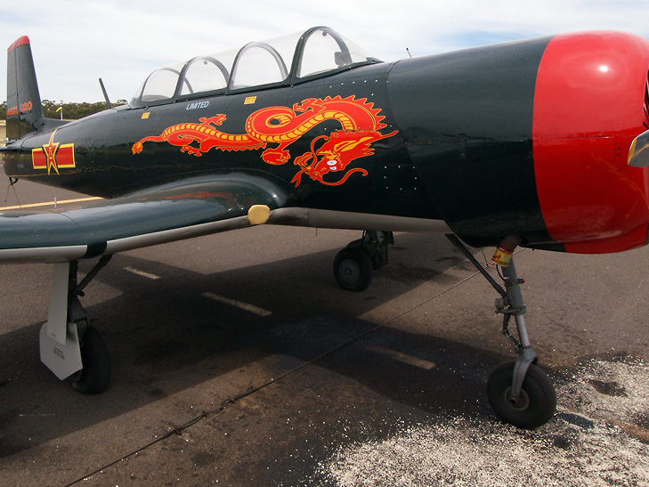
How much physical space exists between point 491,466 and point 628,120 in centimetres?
197

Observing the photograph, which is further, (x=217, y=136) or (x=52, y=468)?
(x=217, y=136)

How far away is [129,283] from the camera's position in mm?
6053

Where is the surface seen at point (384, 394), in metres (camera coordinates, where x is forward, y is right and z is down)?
(3.61, 0.41, 1.05)

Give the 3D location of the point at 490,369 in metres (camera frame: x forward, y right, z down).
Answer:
(4.02, 1.27, 0.96)

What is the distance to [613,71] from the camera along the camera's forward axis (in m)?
2.75

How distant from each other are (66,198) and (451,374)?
11.8 metres

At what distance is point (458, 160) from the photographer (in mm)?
3223

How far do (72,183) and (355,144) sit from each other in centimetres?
447

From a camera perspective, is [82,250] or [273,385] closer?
[82,250]

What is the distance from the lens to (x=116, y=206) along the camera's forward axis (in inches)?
149

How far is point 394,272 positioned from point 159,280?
2902mm

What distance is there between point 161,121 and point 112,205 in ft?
5.27

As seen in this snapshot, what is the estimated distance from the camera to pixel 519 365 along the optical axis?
321 centimetres

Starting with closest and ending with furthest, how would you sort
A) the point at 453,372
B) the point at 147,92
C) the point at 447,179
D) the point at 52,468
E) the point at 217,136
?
the point at 52,468 < the point at 447,179 < the point at 453,372 < the point at 217,136 < the point at 147,92

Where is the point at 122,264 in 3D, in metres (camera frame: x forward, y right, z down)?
(6.85, -2.76, 0.29)

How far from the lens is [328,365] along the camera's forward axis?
4.04 metres

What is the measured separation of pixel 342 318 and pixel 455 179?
217cm

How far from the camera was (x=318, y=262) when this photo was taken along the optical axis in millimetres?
6967

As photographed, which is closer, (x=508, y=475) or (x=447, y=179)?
(x=508, y=475)

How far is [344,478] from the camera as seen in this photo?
274 cm

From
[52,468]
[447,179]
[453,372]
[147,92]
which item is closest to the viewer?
[52,468]

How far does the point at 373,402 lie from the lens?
138 inches
